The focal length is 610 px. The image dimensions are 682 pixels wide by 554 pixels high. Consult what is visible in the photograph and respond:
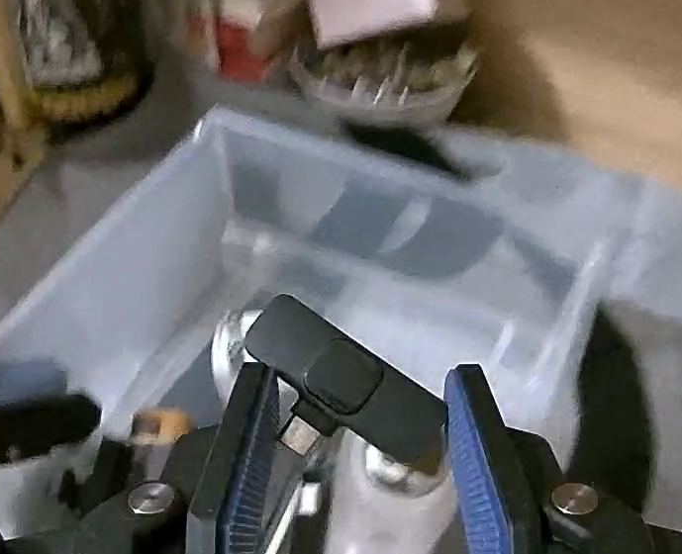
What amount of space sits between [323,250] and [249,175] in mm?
44

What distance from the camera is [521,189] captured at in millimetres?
312

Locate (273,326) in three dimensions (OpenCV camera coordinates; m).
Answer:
(-0.014, 0.011, 0.129)

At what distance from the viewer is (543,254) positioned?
0.216 metres

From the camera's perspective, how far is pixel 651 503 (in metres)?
0.200

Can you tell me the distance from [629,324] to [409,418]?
0.177 meters

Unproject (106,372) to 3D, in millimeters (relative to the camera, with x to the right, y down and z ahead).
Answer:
(-90, 38, 222)

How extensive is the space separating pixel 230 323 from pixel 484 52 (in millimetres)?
251

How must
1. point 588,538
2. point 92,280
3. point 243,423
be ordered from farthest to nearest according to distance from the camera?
1. point 92,280
2. point 243,423
3. point 588,538

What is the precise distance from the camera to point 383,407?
0.402 ft

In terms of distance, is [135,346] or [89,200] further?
[89,200]

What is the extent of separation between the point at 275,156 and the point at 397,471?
0.413 feet

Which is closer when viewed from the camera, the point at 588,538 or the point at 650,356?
the point at 588,538

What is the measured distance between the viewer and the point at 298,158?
0.228 metres

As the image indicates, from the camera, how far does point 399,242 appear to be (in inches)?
9.27

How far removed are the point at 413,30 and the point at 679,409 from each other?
24.5 cm

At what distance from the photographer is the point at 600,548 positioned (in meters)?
0.068

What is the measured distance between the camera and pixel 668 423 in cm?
22.2

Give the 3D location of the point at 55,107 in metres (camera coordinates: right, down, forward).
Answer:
(-0.155, -0.090, 0.297)

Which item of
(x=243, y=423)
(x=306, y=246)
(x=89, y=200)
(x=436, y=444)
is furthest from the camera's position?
(x=89, y=200)

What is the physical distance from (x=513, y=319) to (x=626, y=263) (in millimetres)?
89

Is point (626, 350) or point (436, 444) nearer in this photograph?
point (436, 444)

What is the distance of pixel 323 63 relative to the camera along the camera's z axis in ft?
1.068
